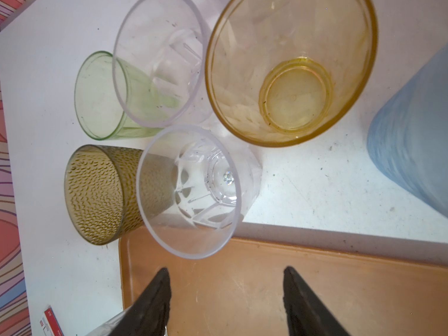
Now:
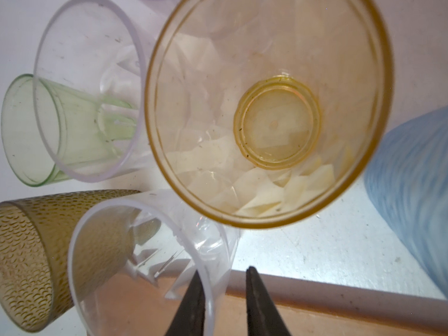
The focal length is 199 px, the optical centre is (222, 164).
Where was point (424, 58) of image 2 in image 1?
[419, 42]
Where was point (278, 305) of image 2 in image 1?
[289, 250]
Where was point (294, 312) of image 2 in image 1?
[302, 255]
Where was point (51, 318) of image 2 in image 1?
[118, 232]
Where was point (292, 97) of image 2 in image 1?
[309, 75]
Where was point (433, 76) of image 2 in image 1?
[427, 56]
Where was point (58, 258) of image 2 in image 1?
[127, 185]
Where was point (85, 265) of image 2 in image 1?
[145, 193]
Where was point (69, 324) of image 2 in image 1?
[102, 277]
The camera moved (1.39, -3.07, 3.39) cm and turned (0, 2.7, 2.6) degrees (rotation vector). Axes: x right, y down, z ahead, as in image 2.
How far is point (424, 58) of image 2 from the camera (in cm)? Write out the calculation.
In image 1: (419, 42)
Lens distortion: small, but non-square pixels can throw off triangulation
Depth ≈ 11.5 cm
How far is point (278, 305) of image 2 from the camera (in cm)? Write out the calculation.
In image 1: (289, 250)
Lens distortion: small, but non-square pixels can throw off triangulation
Depth ≈ 15.5 cm
